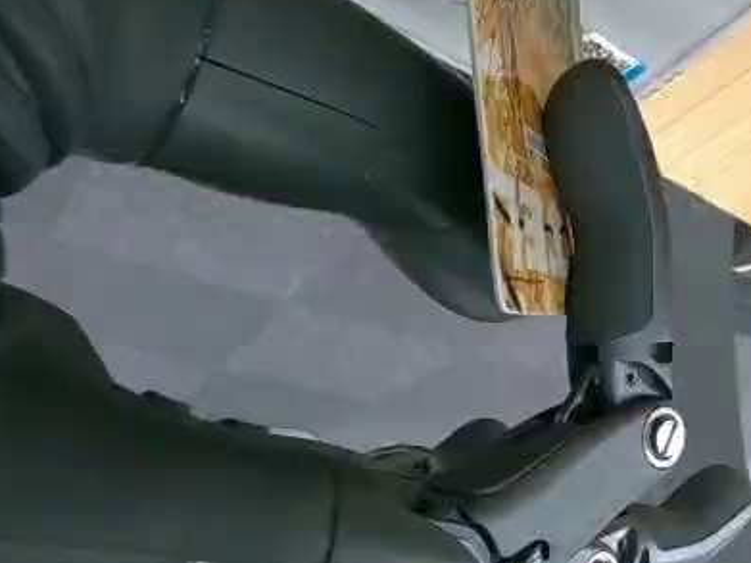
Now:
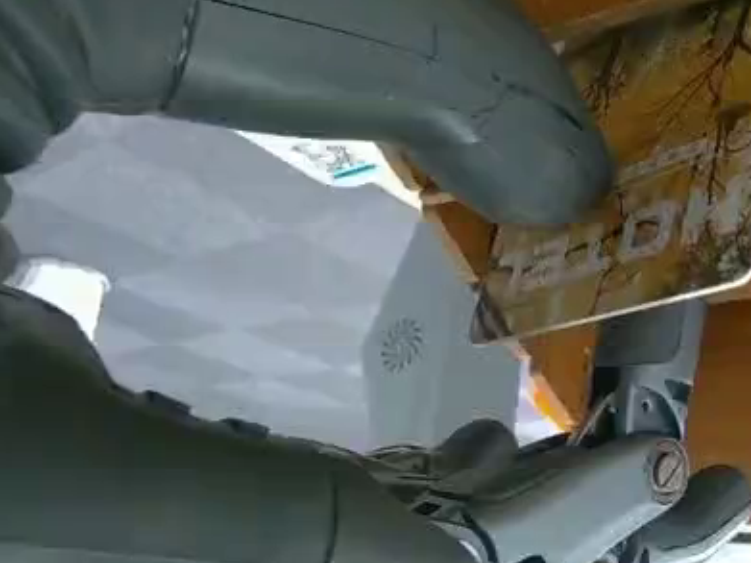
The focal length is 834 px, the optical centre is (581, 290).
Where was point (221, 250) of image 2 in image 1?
[412, 386]
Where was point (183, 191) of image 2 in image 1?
[367, 334]
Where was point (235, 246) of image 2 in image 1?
[423, 379]
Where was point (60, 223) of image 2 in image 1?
[265, 392]
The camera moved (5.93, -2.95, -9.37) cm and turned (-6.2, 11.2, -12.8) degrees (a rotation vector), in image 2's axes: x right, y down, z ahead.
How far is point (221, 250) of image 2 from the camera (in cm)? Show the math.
Same point in image 1: (412, 386)
Lens distortion: small
Corrected for the turn = (412, 386) rotated by (6.2, -11.2, 12.8) degrees = (227, 238)
Disparity in y = 238 - 250 = -12 px
Pixels from centre = 238 - 290 = -52 px
Depth = (focal length · move down - pixels from centre · move ahead) / disparity = (834 · (-2.95) - (-52) · (-9.37)) / (-12) = (-2460.3 - 487.24) / (-12) = -2947.54 / (-12) = 245.6 cm
